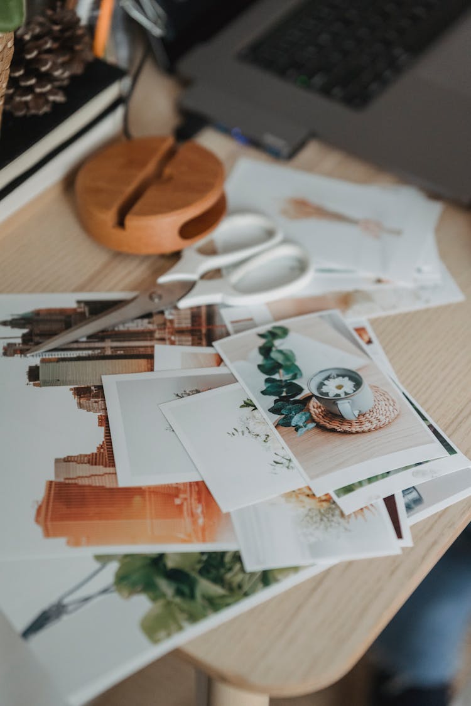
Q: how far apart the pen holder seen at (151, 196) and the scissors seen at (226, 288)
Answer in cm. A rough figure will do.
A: Close to 8 cm.
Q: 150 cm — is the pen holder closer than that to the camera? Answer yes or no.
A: yes
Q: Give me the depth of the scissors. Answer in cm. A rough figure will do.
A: Its depth is about 68 cm.
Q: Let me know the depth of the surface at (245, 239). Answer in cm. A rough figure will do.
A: It's about 72 cm away.
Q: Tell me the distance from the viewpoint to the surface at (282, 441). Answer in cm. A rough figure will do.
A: 60 cm from the camera.
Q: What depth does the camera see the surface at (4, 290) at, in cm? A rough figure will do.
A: 69 cm.
